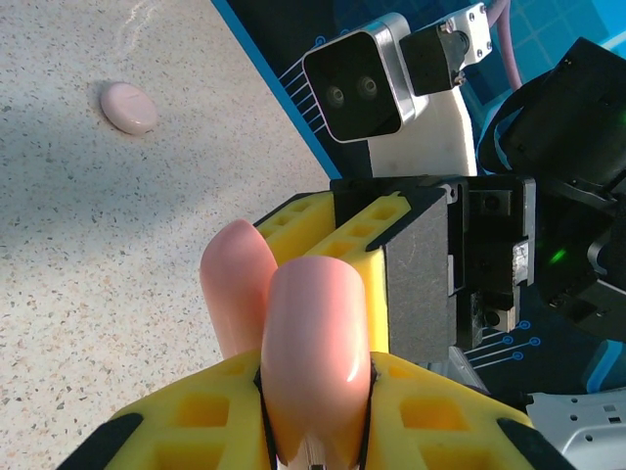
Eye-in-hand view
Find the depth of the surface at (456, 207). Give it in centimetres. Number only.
14.3
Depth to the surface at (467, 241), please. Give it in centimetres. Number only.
14.5
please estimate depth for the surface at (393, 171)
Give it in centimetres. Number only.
18.3
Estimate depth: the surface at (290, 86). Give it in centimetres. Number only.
66.2
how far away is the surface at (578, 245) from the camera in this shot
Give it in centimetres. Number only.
21.0
